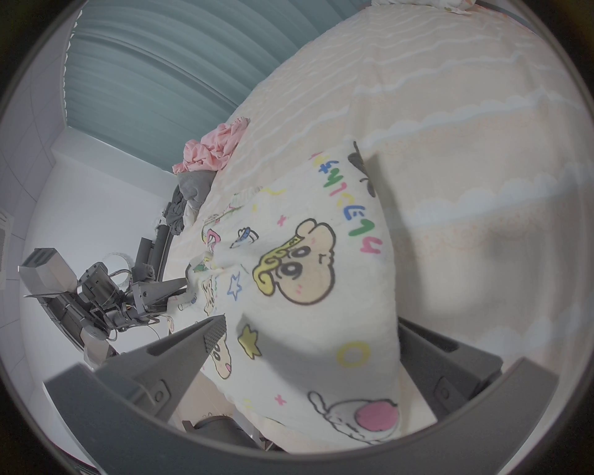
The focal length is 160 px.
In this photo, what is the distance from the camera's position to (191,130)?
55.42 inches

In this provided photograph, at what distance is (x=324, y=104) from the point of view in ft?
0.606

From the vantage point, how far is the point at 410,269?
78 millimetres

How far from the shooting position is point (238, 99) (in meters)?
1.152

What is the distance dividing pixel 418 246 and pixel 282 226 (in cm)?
8.2

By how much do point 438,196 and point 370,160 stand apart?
6.1 centimetres

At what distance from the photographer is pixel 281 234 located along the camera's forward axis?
0.097 metres

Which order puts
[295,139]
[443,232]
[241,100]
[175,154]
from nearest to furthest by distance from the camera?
[443,232], [295,139], [241,100], [175,154]

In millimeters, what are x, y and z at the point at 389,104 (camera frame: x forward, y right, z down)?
(113, 89, -128)

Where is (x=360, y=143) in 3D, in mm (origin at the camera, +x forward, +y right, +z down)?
(125, 57, -84)

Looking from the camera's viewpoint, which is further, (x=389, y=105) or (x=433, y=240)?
(x=389, y=105)

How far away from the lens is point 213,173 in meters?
0.472

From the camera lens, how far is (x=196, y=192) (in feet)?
1.503

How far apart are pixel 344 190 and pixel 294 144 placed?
16.2cm

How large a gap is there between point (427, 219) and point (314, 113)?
0.682 feet

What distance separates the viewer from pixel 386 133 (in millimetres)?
109

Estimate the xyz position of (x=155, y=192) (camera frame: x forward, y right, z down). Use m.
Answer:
(1.854, -2.108, -0.674)

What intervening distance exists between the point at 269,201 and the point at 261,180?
5.40 inches

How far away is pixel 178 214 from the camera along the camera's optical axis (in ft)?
2.262

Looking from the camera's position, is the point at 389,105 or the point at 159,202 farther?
the point at 159,202

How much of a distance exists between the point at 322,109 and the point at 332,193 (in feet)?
0.608

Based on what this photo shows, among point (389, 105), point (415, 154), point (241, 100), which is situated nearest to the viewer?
point (415, 154)
